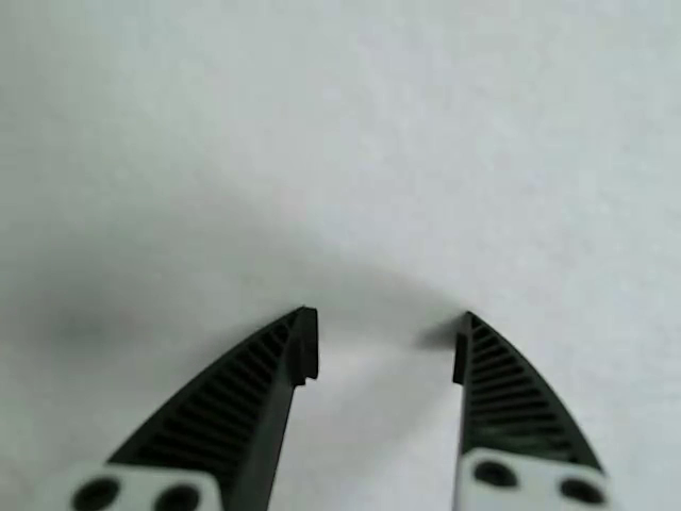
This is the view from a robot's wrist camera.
Depth comparison of the surface at (460, 83) and the surface at (216, 277): the farther is the surface at (216, 277).
The surface at (20, 427) is at a depth of 16.4 cm.
Measured from the camera, the closer of the surface at (550, 427) and the surface at (101, 294) is the surface at (550, 427).
From the viewpoint of this photo, the surface at (131, 224) is 13.1 cm away.
The camera sees the surface at (652, 284) at a depth of 13.9 cm.
